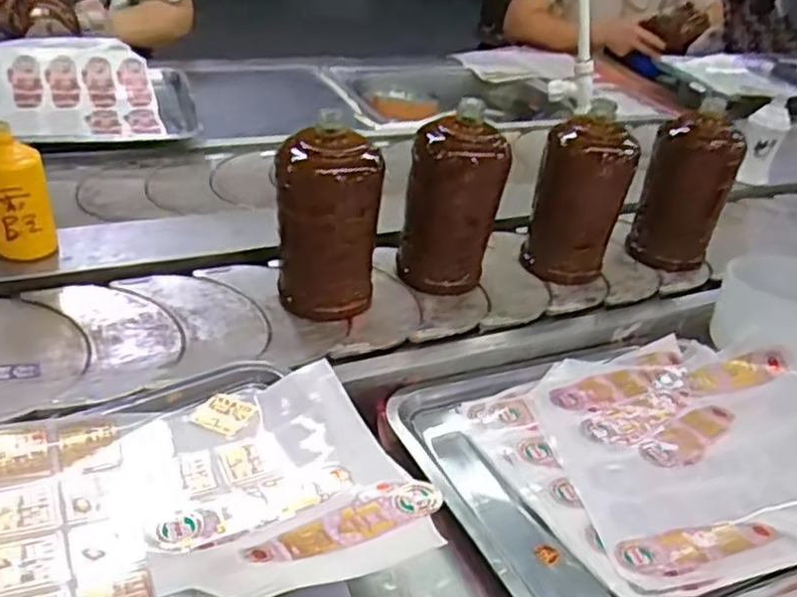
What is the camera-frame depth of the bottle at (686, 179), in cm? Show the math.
Edge pixels: (715, 108), (653, 268)
True span parallel to the image plane: about 19.9 cm
Apparent span = sqrt((715 - 653)^2 + (268 - 108)^2) = 172 px
Focal length: about 710 px
Depth = focal length * true span / apparent span = 710 * 19.9 / 172 = 82.1 cm
